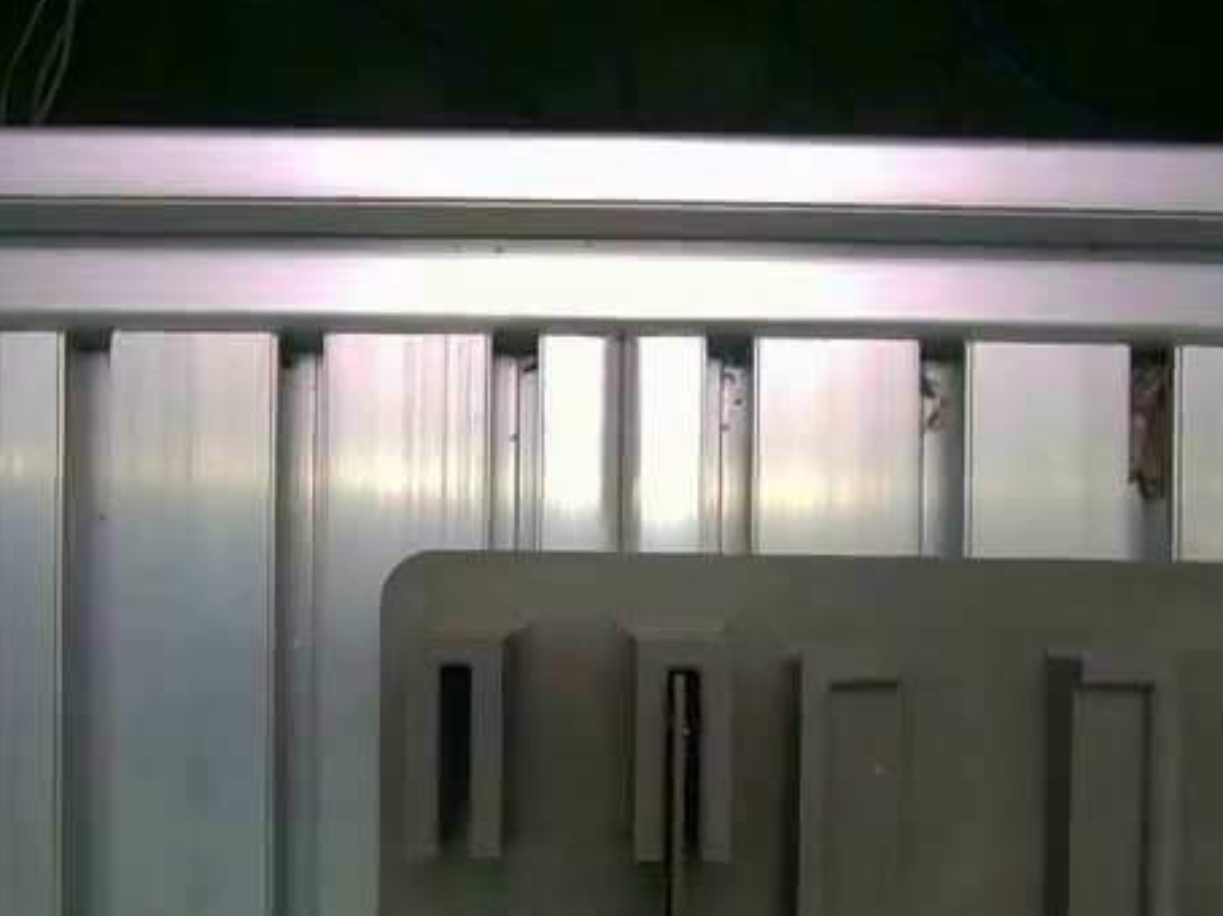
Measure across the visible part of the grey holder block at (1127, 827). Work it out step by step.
Actual size ≈ 2.1 cm
Opposite edges: (1049, 826), (1179, 828)
Apparent size = √((1179 - 1049)² + (828 - 826)²) = 130 px
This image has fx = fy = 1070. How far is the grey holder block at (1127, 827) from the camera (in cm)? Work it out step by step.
Depth = focal length · actual size / apparent size = 1070 · 2.1 / 130 = 17.3 cm
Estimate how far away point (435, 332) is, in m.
0.199
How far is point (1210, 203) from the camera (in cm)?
19.7
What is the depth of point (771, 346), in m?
0.198
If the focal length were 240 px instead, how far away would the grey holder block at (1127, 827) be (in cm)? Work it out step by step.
Depth = focal length · actual size / apparent size = 240 · 2.1 / 130 = 3.9 cm
